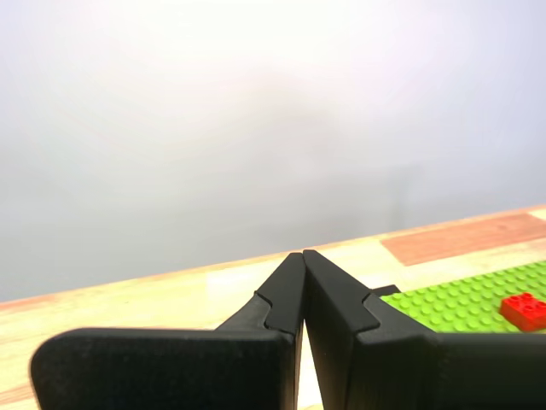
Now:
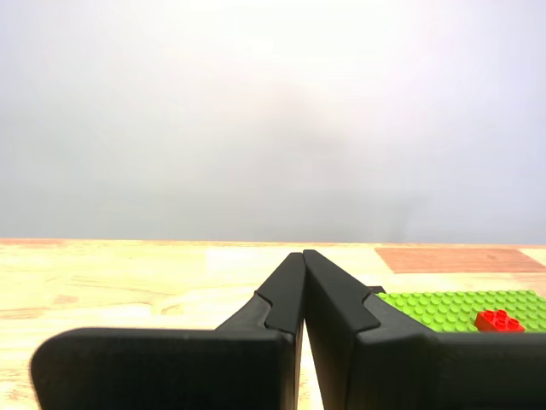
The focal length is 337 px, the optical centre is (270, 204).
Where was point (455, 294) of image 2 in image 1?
[473, 279]
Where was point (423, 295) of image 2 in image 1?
[440, 287]
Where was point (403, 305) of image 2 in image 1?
[421, 303]
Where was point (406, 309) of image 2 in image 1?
[424, 307]
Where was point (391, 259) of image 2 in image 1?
[399, 250]
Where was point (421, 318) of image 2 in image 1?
[440, 315]
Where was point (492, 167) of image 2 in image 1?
[484, 124]
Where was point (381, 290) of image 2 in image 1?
[395, 290]
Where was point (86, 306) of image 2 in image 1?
hidden
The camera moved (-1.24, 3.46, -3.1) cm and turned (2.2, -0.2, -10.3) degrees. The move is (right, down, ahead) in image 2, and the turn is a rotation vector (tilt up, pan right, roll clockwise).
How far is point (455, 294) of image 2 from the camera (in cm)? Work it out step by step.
Match in image 1: (473, 279)
Lens distortion: small
With the camera's turn undone = (473, 279) rotated by (-2.2, 0.2, 10.3) degrees = (459, 329)
Parallax in y = 329 - 294 = 35 px
Pixels from centre = 329 - 204 = 125 px
Depth = (focal length × move down - pixels from centre × move ahead) / parallax = (337 × 3.46 - 125 × (-3.1)) / 35 = (1166.02 - (-387.5)) / 35 = 1553.52 / 35 = 44.4 cm
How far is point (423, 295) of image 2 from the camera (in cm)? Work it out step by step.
Match in image 1: (440, 287)
Lens distortion: small
With the camera's turn undone = (440, 287) rotated by (-2.2, 0.2, 10.3) degrees = (425, 331)
Parallax in y = 331 - 295 = 36 px
Pixels from centre = 331 - 204 = 127 px
Depth = (focal length × move down - pixels from centre × move ahead) / parallax = (337 × 3.46 - 127 × (-3.1)) / 36 = (1166.02 - (-393.7)) / 36 = 1559.72 / 36 = 43.3 cm
